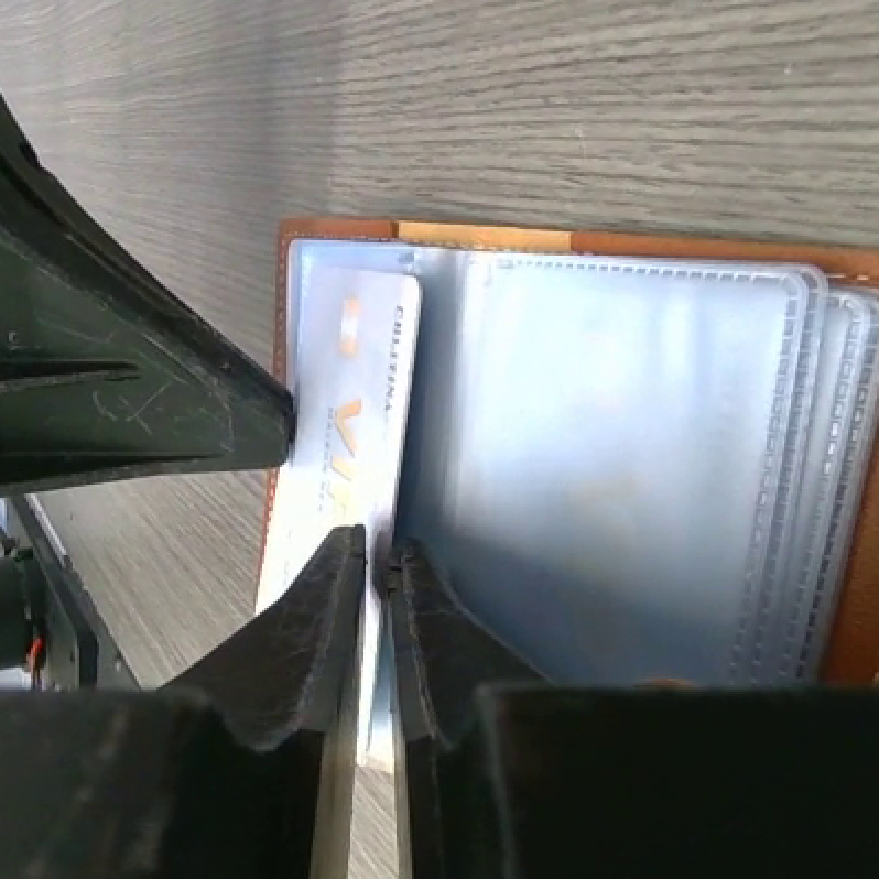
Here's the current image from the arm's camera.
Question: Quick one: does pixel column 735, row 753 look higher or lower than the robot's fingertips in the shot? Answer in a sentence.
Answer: In the shot, pixel column 735, row 753 appears lower than the robot's fingertips.

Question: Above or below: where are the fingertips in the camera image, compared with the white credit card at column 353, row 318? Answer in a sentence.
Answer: In the camera image, the fingertips are below the white credit card at column 353, row 318.

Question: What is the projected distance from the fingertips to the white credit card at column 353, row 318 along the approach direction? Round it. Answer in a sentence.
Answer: Measured along the approach axis, the fingertips are short of the white credit card at column 353, row 318 by 4 centimeters.

